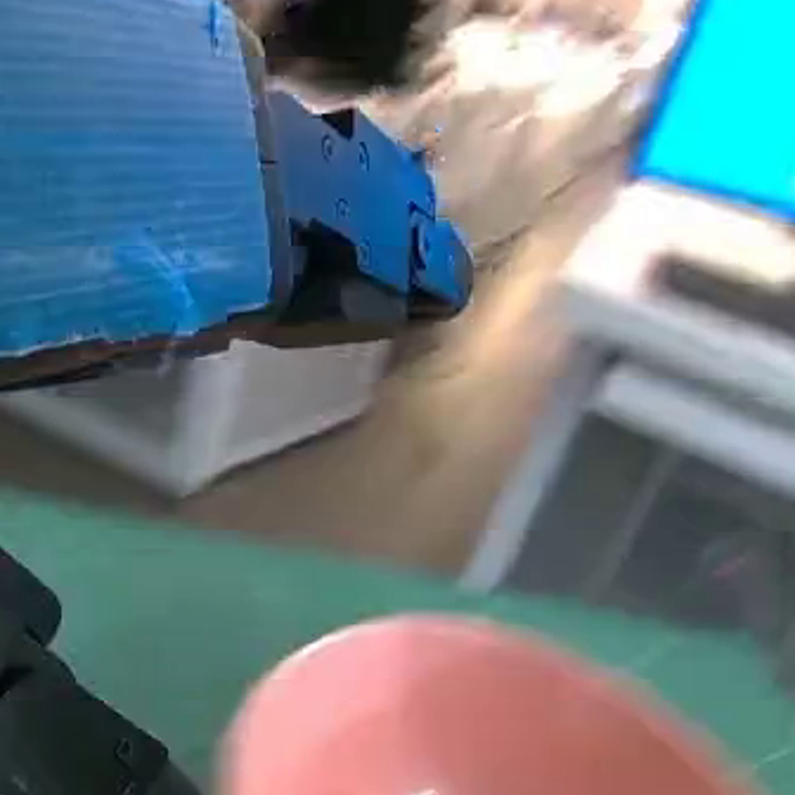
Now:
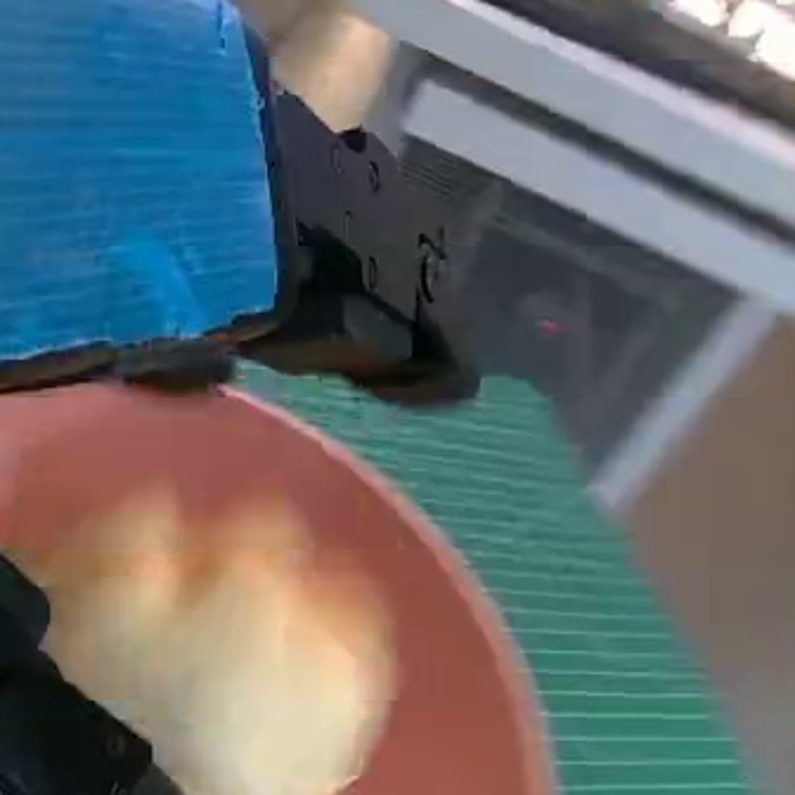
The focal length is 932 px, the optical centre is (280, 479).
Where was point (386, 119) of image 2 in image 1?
[576, 397]
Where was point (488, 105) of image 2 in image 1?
[669, 385]
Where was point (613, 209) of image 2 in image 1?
[792, 474]
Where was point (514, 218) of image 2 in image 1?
[695, 480]
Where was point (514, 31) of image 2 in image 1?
[690, 327]
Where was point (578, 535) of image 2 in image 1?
out of view
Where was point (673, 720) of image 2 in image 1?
out of view
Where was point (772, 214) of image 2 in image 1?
out of view
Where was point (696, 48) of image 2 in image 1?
out of view
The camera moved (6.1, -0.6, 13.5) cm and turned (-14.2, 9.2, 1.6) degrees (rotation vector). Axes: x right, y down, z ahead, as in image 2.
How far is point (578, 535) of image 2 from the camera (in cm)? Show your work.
Same point in image 1: out of view, so can't triangulate
Depth ≈ 43.4 cm
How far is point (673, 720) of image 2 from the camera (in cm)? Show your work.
Same point in image 1: out of view, so can't triangulate
Depth ≈ 36.2 cm
